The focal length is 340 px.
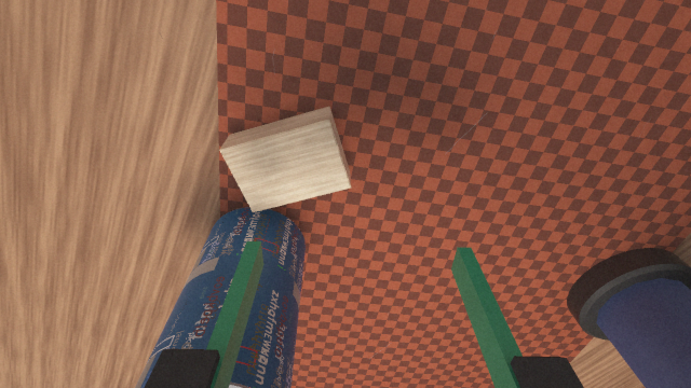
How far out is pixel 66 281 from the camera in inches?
10.21

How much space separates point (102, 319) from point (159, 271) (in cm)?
8.4

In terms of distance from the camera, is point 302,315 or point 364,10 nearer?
point 364,10

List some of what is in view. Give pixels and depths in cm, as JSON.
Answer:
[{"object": "can", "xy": [270, 303], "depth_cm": 16.5}, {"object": "block", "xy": [287, 160], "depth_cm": 18.4}]

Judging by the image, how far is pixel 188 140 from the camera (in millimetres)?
201

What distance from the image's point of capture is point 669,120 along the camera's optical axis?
202 mm

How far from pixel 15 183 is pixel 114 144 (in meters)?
0.07

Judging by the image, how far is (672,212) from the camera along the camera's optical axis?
9.45 inches

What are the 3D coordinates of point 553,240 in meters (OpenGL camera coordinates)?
(0.155, -0.035, -0.251)

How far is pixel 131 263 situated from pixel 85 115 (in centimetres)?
11.4

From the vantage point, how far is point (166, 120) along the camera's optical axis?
0.635 ft

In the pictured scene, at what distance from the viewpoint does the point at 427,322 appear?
29.8 cm

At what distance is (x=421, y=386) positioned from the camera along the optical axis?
0.35 m

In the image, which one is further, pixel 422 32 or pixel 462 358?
pixel 462 358

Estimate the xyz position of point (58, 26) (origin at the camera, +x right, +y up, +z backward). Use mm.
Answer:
(-141, 83, -166)

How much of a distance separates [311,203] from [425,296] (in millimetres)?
131

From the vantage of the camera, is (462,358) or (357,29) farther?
(462,358)

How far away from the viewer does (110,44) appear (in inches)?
6.75
